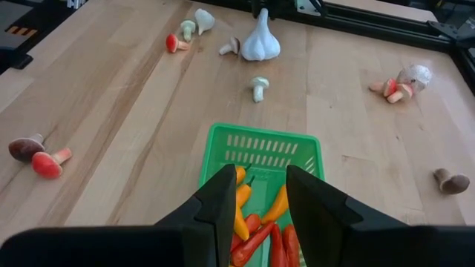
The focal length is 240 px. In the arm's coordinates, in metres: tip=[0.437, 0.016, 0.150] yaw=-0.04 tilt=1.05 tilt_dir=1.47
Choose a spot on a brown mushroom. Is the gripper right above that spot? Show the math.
Brown mushroom: at (454, 184)
Spot straight below the gripper: (235, 252)
Error right in the image ≈ 0.257 m
Error up in the image ≈ 0.078 m
Image right, in the arm's axes = (cos(yaw), sin(yaw)) = (cos(-0.04), sin(-0.04)) = (0.999, -0.040)
Image up, in the arm's axes = (-sin(yaw), cos(yaw)) = (0.040, 0.999)
Move = error right × image right + error up × image up = 0.257 × (0.999, -0.040) + 0.078 × (0.040, 0.999) = (0.260, 0.068) m
Target = tip + move = (0.437, 0.016) + (0.260, 0.068) = (0.697, 0.084) m
Distance to move = √(0.260² + 0.068²) = 0.269 m
Lined up (within 0.02 m)? 0.269 ≥ 0.02, so no
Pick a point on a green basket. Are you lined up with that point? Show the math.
Green basket: at (241, 145)
Spot straight below the gripper: (235, 252)
Error right in the image ≈ 0.003 m
Error up in the image ≈ 0.100 m
Image right, in the arm's axes = (cos(yaw), sin(yaw)) = (cos(-0.04), sin(-0.04)) = (0.999, -0.040)
Image up, in the arm's axes = (-sin(yaw), cos(yaw)) = (0.040, 0.999)
Move = error right × image right + error up × image up = 0.003 × (0.999, -0.040) + 0.100 × (0.040, 0.999) = (0.007, 0.100) m
Target = tip + move = (0.437, 0.016) + (0.007, 0.100) = (0.444, 0.116) m
Distance to move = √(0.007² + 0.100²) = 0.100 m
Lined up (within 0.02 m)? 0.100 ≥ 0.02, so no
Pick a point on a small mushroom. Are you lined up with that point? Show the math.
Small mushroom: at (24, 147)
Spot straight below the gripper: (235, 252)
Error right in the image ≈ -0.217 m
Error up in the image ≈ 0.087 m
Image right, in the arm's axes = (cos(yaw), sin(yaw)) = (cos(-0.04), sin(-0.04)) = (0.999, -0.040)
Image up, in the arm's axes = (-sin(yaw), cos(yaw)) = (0.040, 0.999)
Move = error right × image right + error up × image up = -0.217 × (0.999, -0.040) + 0.087 × (0.040, 0.999) = (-0.213, 0.096) m
Target = tip + move = (0.437, 0.016) + (-0.213, 0.096) = (0.224, 0.112) m
Distance to move = √((-0.213)² + 0.096²) = 0.234 m
Lined up (within 0.02 m)? 0.234 ≥ 0.02, so no
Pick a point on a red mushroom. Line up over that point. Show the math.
Red mushroom: at (175, 44)
Spot straight below the gripper: (235, 252)
Error right in the image ≈ -0.100 m
Error up in the image ≈ 0.290 m
Image right, in the arm's axes = (cos(yaw), sin(yaw)) = (cos(-0.04), sin(-0.04)) = (0.999, -0.040)
Image up, in the arm's axes = (-sin(yaw), cos(yaw)) = (0.040, 0.999)
Move = error right × image right + error up × image up = -0.100 × (0.999, -0.040) + 0.290 × (0.040, 0.999) = (-0.088, 0.294) m
Target = tip + move = (0.437, 0.016) + (-0.088, 0.294) = (0.349, 0.310) m
Distance to move = √((-0.088)² + 0.294²) = 0.307 m
Lined up before moving (within 0.02 m)? 0.307 ≥ 0.02, so no
